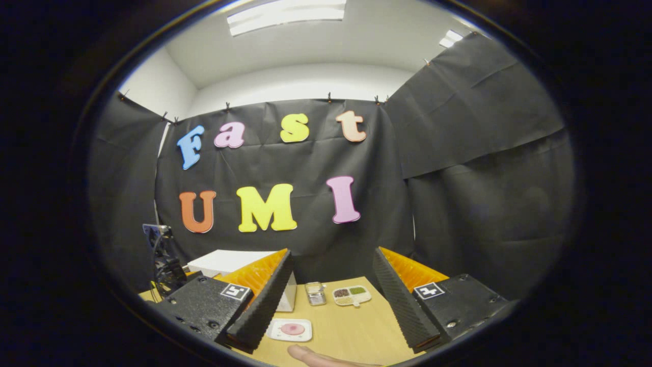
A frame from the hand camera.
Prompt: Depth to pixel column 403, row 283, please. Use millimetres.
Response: Maybe 81 millimeters.

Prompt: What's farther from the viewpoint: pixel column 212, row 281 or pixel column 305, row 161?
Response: Looks like pixel column 305, row 161.

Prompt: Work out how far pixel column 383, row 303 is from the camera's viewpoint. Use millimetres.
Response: Around 507 millimeters.

